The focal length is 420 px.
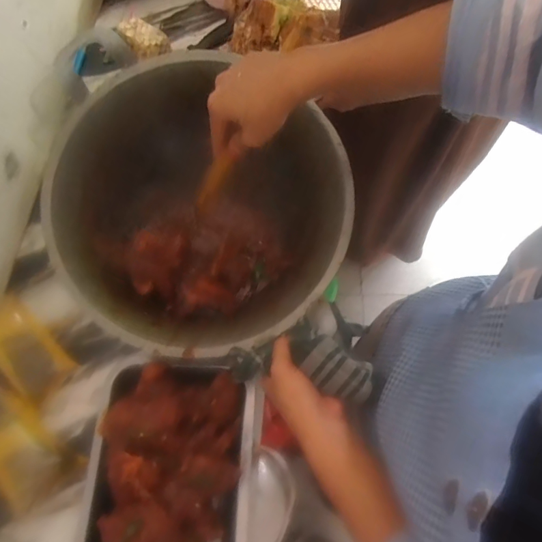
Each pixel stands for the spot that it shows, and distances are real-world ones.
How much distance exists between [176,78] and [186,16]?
37.8 cm

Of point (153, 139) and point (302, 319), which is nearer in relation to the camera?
point (302, 319)

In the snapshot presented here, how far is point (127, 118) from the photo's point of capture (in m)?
0.532

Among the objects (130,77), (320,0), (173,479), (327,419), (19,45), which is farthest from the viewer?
(320,0)

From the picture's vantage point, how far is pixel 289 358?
0.422 m

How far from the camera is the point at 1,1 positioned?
0.585m

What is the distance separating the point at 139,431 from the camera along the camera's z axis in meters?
0.437

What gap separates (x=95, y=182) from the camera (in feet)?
1.790

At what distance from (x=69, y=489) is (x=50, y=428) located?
7.7 cm

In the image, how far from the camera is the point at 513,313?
0.246m

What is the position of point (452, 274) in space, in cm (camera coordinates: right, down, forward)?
(33.9, 0.6, 77.9)

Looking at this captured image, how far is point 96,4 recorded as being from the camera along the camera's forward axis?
2.498ft

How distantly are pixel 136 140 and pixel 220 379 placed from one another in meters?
0.326

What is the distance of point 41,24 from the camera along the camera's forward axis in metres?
0.635

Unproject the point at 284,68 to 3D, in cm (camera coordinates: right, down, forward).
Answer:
(1.2, -17.7, 36.6)

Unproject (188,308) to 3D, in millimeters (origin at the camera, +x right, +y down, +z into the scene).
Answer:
(-106, 49, 538)

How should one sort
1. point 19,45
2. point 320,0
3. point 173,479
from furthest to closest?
point 320,0, point 19,45, point 173,479

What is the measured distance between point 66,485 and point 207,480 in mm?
193

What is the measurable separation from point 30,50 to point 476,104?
2.027 feet

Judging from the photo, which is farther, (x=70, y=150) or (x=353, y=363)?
(x=70, y=150)

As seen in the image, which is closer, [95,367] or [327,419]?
[327,419]

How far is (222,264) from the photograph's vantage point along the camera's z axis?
53.9 centimetres

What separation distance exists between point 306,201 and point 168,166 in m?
0.182
